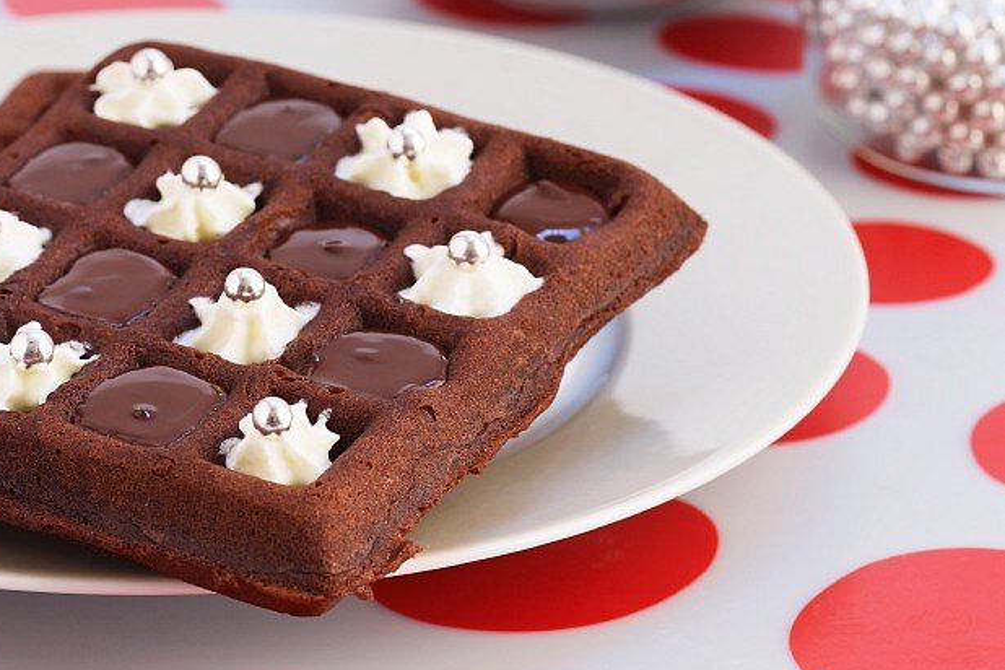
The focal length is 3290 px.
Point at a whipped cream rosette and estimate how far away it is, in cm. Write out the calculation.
Position in the image: (467, 277)
Edge pixels: (413, 272), (542, 282)
Apparent span = √((542 - 413)² + (282 - 272)²) = 129 px
Real span ≈ 2.0 cm
Distance from the camera = focal length × real span / apparent span = 3290 × 2.0 / 129 = 51.0 cm
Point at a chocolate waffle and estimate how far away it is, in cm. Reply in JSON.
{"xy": [275, 239], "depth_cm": 53.6}
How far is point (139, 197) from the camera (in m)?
0.547
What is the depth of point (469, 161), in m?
0.556
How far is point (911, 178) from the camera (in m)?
0.628
